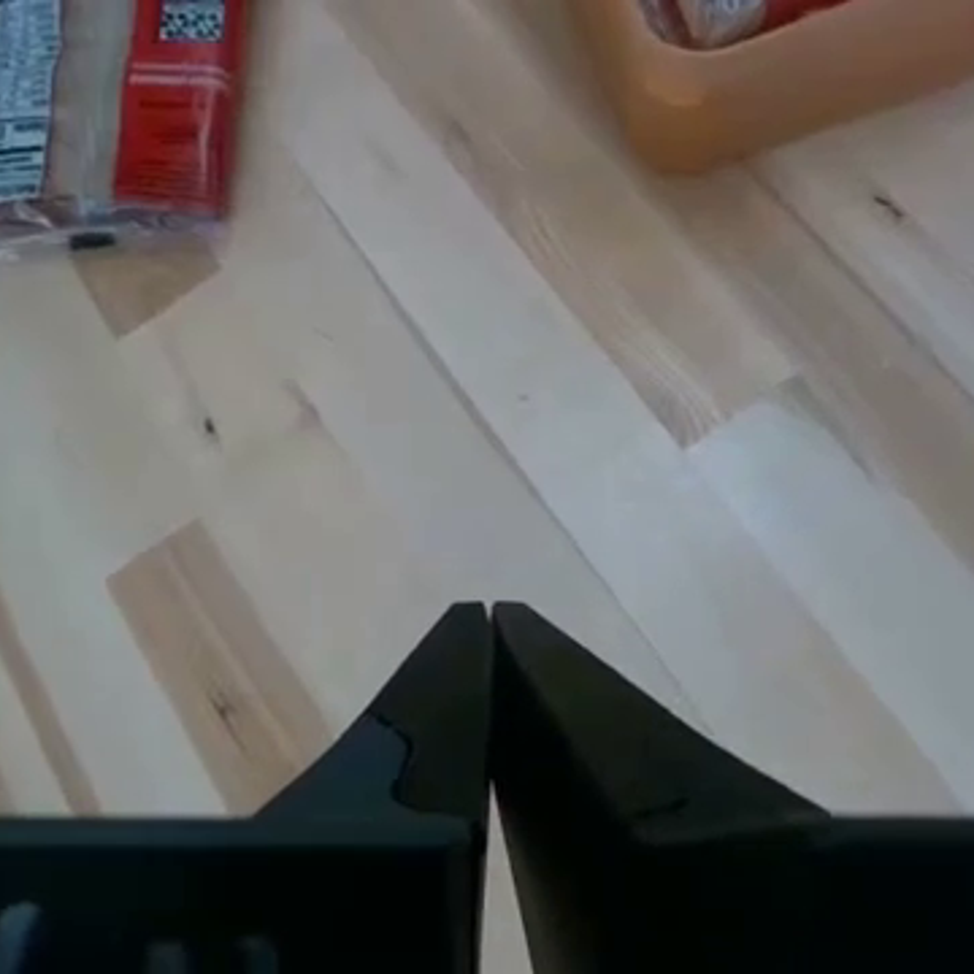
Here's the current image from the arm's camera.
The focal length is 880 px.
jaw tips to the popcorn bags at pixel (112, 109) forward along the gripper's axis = 25.4 centimeters
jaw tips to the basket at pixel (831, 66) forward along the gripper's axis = 18.2 centimeters
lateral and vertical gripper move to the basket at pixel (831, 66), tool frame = right 11.2 centimeters and up 8.3 centimeters
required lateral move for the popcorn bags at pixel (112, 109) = left
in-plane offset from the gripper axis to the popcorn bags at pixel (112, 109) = left 12.0 centimeters and up 7.5 centimeters
